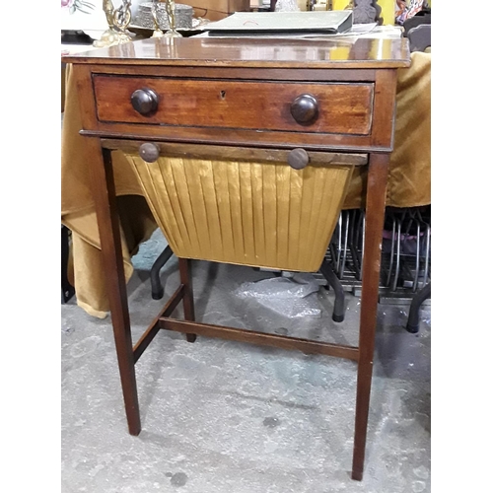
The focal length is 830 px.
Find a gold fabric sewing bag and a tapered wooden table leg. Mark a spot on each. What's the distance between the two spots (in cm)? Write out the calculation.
Gold fabric sewing bag: pixel (245, 208), depth: about 135.9 cm
Tapered wooden table leg: pixel (370, 299), depth: about 131.5 cm
Gap across the image: about 24.6 cm
Depth gap = 135.9 - 131.5 = 4.4 cm
Straight-line distance = sqrt(gap across the image^2 + depth gap^2) = sqrt(24.6^2 + 4.4^2) = 25.0 cm
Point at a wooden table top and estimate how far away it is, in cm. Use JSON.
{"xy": [254, 54], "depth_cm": 121.3}
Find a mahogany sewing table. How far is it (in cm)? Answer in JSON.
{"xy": [229, 126], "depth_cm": 122.5}
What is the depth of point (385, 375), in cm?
171.0
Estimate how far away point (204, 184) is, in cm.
133.9
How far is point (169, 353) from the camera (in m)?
1.794
